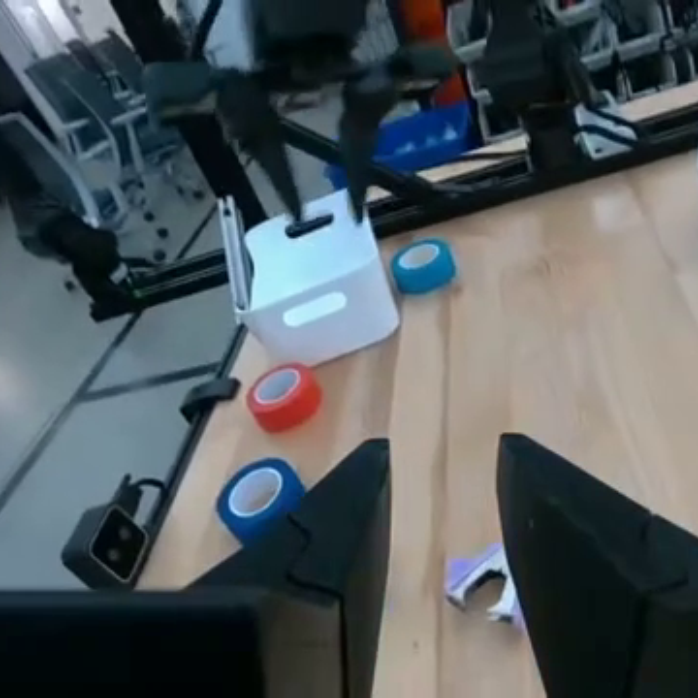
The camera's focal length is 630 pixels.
To line up with the red tape roll at [285, 394], should the gripper sidestep left or right? left
Quick one: left or right to back the gripper off from the blue tape roll at [264, 491]? right
up or down in the image to move the gripper away from the blue tape roll at [264, 491]? up
After a forward step of 90 centimeters, would the gripper's fingertips sit beyond the red tape roll at [285, 394]? Return a boolean. True
